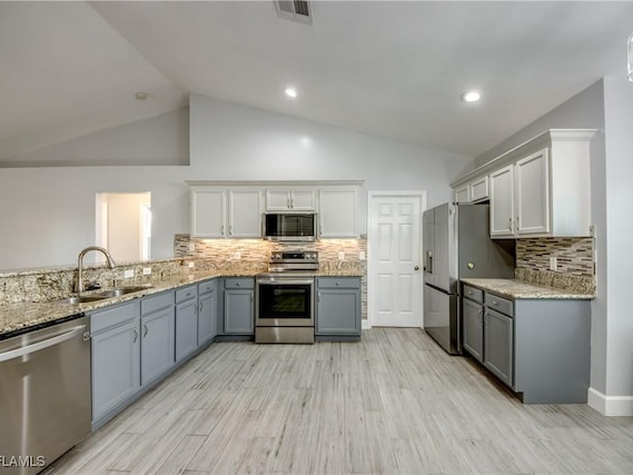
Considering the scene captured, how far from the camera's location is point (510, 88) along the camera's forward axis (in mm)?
2751

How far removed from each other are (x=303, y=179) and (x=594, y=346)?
3.80 meters

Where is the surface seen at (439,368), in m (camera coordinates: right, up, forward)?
(1.31, -1.39, 3.20)

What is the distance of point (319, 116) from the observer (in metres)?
4.46

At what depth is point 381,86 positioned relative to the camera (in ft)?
10.5

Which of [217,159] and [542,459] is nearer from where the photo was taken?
[542,459]

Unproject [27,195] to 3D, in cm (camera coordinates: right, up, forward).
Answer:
(-464, 68, 505)

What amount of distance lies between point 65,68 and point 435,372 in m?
5.58

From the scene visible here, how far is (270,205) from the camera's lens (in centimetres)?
445

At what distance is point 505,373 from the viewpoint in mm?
2598

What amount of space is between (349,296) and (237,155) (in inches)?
110

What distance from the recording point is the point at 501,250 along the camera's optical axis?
11.5ft

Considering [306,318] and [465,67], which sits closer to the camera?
[465,67]

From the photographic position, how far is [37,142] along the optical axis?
5.20 meters

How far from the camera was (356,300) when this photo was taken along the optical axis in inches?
160

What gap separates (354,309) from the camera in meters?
4.06

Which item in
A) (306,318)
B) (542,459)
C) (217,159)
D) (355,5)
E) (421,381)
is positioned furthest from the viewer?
(217,159)

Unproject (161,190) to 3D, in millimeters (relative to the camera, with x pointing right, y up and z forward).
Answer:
(-2463, 749, 4959)

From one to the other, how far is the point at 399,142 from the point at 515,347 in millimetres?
3278

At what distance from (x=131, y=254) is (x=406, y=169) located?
5988 millimetres

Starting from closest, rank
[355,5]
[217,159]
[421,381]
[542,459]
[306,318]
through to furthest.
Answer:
1. [542,459]
2. [355,5]
3. [421,381]
4. [306,318]
5. [217,159]

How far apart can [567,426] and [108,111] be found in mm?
6680

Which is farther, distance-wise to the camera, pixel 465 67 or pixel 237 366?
pixel 237 366
